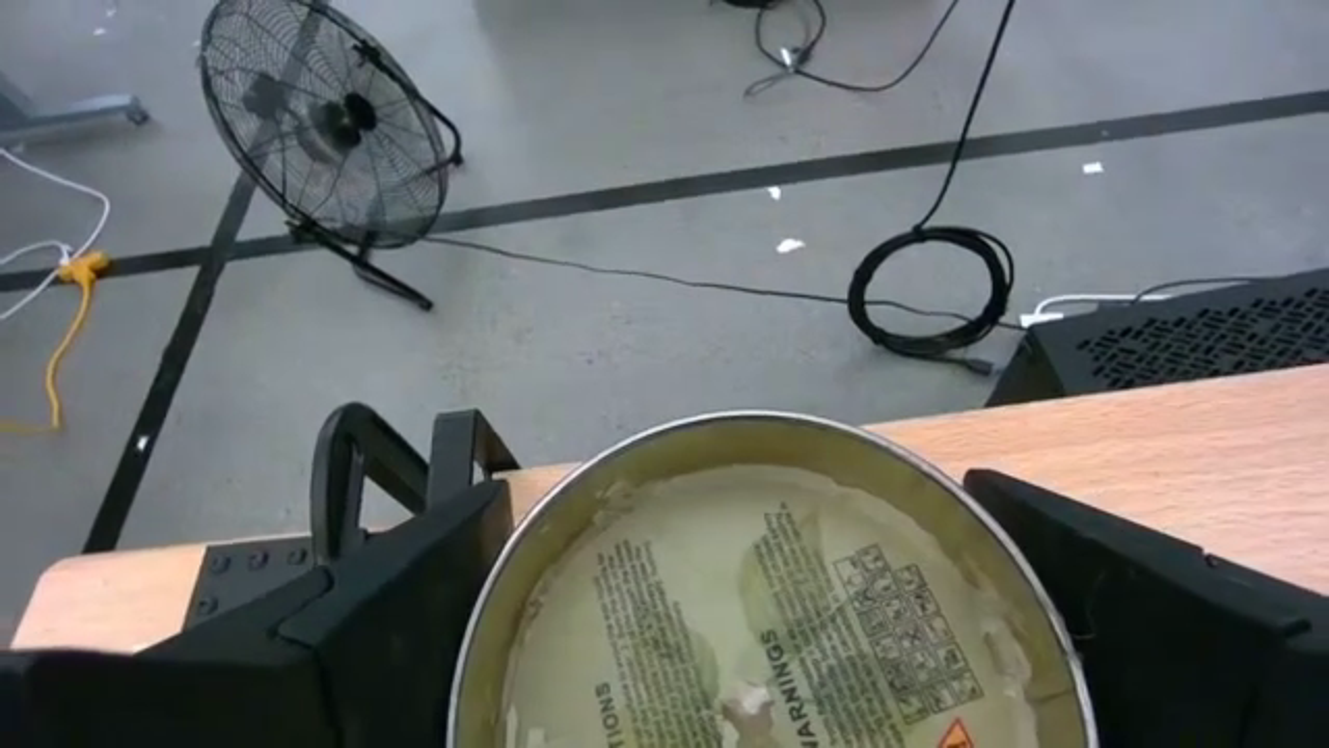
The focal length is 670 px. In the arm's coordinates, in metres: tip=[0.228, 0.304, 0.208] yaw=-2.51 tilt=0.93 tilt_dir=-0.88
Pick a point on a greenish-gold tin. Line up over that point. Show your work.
Greenish-gold tin: pixel (758, 593)
Spot straight below the gripper: (732, 498)
Gap right in the picture ≈ 0.004 m
Gap up in the picture ≈ -0.015 m
Picture right, in the arm's axes = (cos(yaw), sin(yaw)) = (cos(-2.51), sin(-2.51)) = (-0.807, -0.590)
Picture up, in the arm's axes = (-sin(yaw), cos(yaw)) = (0.590, -0.807)
Move = gap right × picture right + gap up × picture up = 0.004 × (-0.807, -0.590) + (-0.015) × (0.590, -0.807) = (-0.012, 0.010) m
New position = tip + move = (0.228, 0.304) + (-0.012, 0.010) = (0.216, 0.314) m
Length of the move = √((-0.012)² + 0.010²) = 0.016 m
Lined up to begin with (within 0.02 m)? 0.016 < 0.02, so yes
